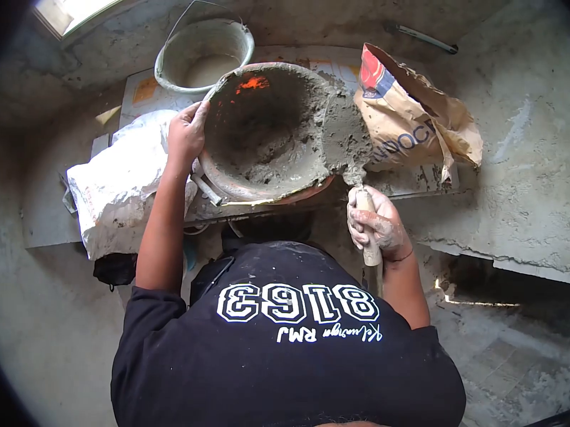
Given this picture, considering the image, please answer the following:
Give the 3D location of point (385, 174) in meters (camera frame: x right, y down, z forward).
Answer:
(0.294, -0.116, 0.592)

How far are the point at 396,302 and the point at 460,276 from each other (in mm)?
1975

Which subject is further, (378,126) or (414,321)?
(378,126)

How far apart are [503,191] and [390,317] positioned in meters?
0.602

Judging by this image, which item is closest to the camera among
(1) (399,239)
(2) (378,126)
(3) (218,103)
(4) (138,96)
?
(1) (399,239)

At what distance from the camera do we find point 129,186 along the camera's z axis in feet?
1.106

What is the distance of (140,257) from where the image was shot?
0.319 meters

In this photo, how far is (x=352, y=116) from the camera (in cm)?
30.7

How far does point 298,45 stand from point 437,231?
3.026ft

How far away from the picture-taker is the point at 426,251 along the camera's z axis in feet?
5.094

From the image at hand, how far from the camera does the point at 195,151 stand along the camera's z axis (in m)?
0.346

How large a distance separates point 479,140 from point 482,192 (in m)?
0.238

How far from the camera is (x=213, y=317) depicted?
21.5 cm

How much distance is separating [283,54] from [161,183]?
54.0cm

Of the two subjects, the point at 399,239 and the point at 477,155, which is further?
the point at 477,155

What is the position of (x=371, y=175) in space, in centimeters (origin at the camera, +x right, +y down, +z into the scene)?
(24.5, -10.9, 58.6)

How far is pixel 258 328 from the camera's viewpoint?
7.95 inches

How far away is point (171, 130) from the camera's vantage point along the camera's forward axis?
32.9 cm

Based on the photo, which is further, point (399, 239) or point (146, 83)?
point (146, 83)

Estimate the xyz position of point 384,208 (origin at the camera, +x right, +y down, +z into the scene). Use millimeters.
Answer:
(151, -8, 311)

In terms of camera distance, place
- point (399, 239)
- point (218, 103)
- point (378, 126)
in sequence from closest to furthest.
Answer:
1. point (399, 239)
2. point (218, 103)
3. point (378, 126)

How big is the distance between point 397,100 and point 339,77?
0.987ft

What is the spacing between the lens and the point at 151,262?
1.019 ft
